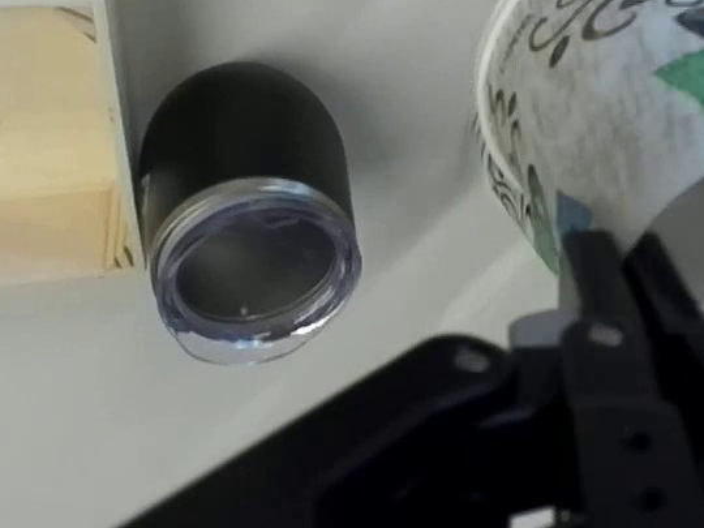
<question>In this picture, how far from the camera is the spot at x=404, y=170?</question>
<answer>Approximately 49.6 cm</answer>
<question>Is the spot at x=499, y=378 set back farther from the camera than the spot at x=39, y=522?</question>
<answer>No</answer>
<question>Is it more than 20 cm from the camera to the spot at x=314, y=132?</question>
<answer>Yes</answer>
<question>How far from the camera would you say the spot at x=357, y=369 is?</question>
<answer>Approximately 58.6 cm</answer>
<question>Which is at less depth: the spot at x=262, y=37 or the spot at x=599, y=297?</question>
<answer>The spot at x=599, y=297</answer>
